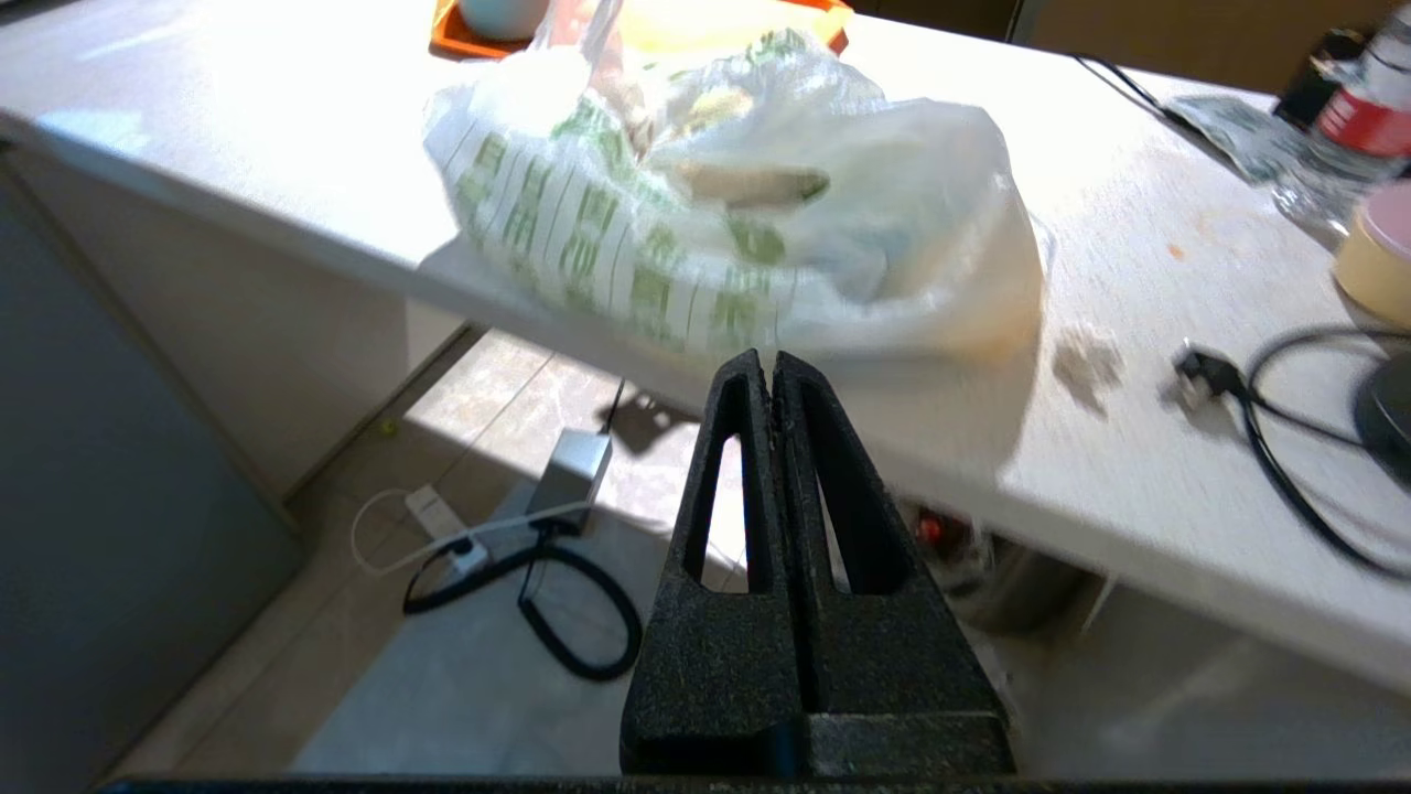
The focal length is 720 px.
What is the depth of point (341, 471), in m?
1.378
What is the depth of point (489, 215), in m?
0.417
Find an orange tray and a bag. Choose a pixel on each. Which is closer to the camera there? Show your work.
Orange tray: at (458, 42), depth ≈ 73.3 cm
Bag: at (639, 191), depth ≈ 39.2 cm
Depths: 39.2 < 73.3
Closer to the camera: bag
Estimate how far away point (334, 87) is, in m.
0.695
